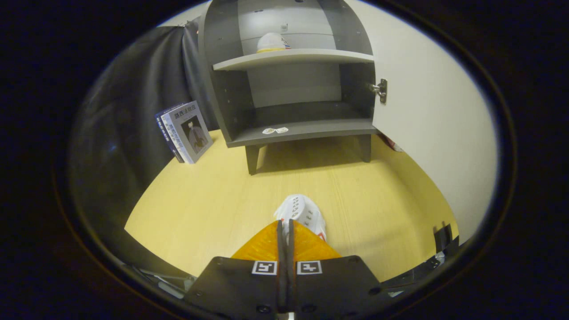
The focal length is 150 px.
Can the camera see the book right now? (yes/no) yes
Can the camera see the shoe cabinet right now? (yes/no) yes
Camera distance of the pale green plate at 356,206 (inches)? No pale green plate in view, so I can't say.
